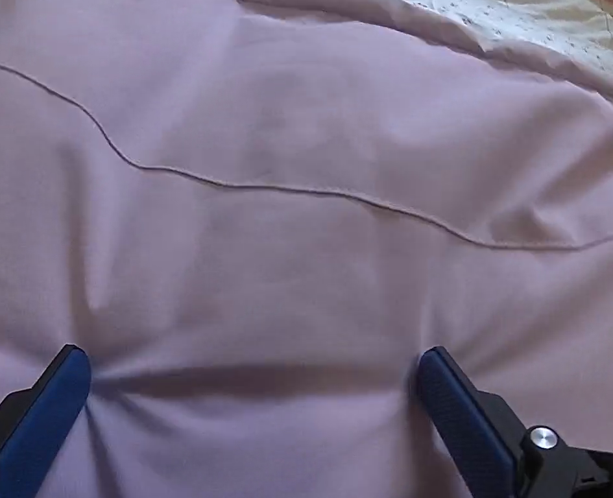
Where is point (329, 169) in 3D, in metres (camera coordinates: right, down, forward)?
(0.009, -0.029, 0.145)

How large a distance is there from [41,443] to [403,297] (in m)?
0.113

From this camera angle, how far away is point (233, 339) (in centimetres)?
11.3

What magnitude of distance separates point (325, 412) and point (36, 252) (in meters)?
0.106

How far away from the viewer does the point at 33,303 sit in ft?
0.347

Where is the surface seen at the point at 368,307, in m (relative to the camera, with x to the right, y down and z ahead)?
(0.020, 0.018, 0.127)

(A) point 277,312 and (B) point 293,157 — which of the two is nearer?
(A) point 277,312

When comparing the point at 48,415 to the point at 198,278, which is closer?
the point at 48,415

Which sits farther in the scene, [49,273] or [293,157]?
[293,157]

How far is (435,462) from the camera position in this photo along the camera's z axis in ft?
0.342

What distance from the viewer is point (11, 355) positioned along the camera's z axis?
0.098 meters

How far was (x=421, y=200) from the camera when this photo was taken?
145mm

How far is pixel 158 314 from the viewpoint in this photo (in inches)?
4.44

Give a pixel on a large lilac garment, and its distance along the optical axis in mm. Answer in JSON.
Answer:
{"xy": [254, 179], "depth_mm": 141}

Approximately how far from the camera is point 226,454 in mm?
100

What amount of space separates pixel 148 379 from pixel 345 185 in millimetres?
93

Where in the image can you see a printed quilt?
(610, 32)

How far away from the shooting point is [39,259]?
111 mm

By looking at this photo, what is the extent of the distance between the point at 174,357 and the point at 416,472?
81 mm
